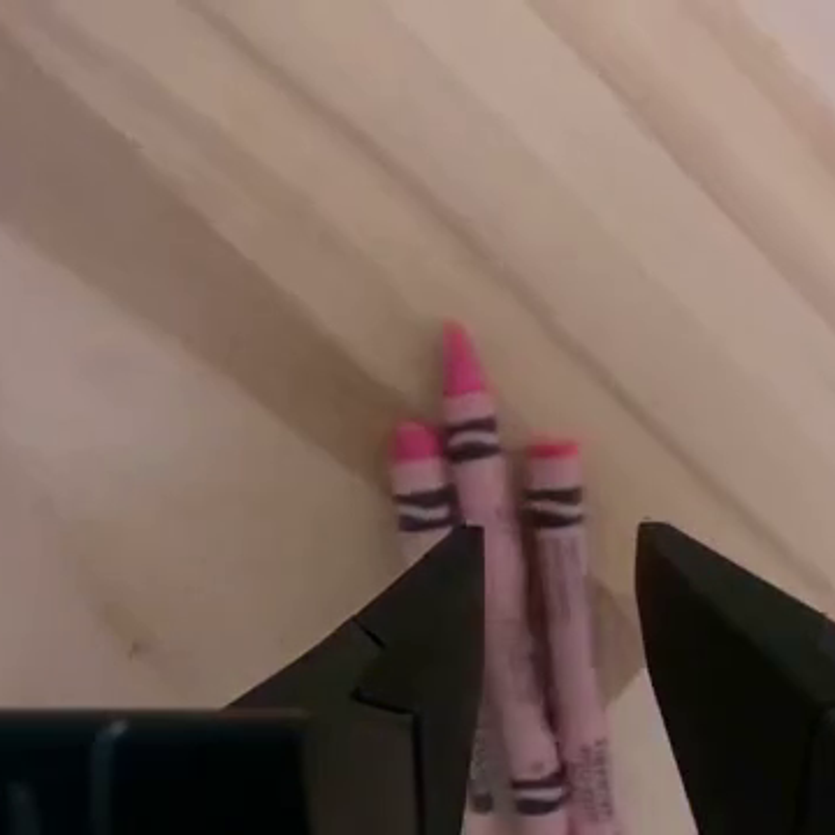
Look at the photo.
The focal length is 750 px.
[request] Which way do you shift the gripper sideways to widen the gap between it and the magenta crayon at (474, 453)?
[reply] Right.
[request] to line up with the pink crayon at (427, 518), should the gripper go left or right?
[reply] Left.
